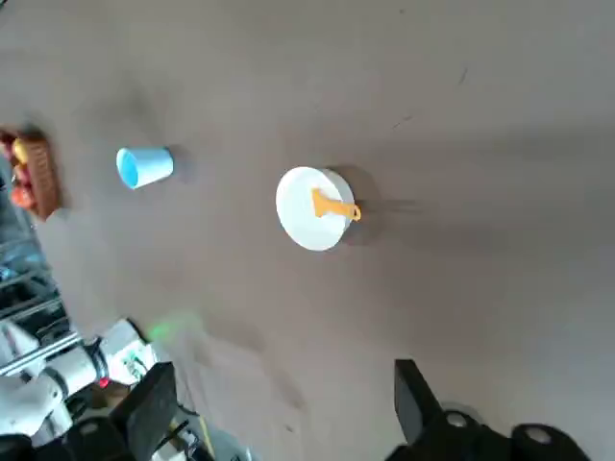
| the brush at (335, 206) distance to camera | 48.9 cm |
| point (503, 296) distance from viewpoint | 43.4 cm |
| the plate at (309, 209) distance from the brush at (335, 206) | 6.2 cm |
